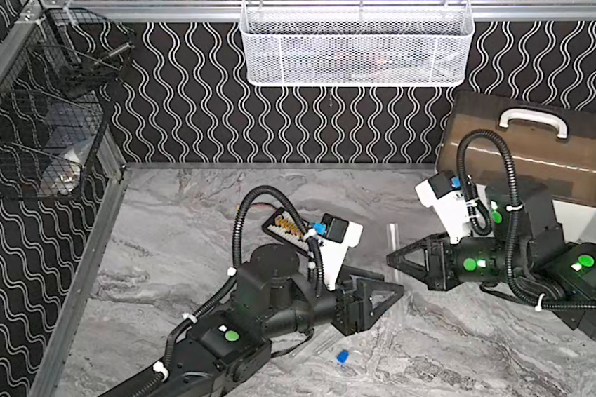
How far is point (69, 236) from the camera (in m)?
1.076
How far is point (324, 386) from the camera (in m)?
0.904
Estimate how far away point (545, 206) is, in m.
0.565
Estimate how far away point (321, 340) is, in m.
0.954
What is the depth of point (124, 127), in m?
1.198
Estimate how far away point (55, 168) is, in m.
0.837
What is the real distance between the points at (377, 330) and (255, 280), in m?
0.454
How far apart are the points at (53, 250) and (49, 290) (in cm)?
8.0
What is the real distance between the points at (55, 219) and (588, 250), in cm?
94.2
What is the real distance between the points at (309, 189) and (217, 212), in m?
0.212
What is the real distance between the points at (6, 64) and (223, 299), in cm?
54.8
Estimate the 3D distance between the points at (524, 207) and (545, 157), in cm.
44.8
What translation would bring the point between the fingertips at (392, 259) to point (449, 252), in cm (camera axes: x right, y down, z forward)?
6.4, -1.3, -7.9
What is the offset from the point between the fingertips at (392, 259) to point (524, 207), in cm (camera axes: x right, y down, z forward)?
12.2, -6.7, -17.6
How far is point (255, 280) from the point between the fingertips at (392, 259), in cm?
23.1
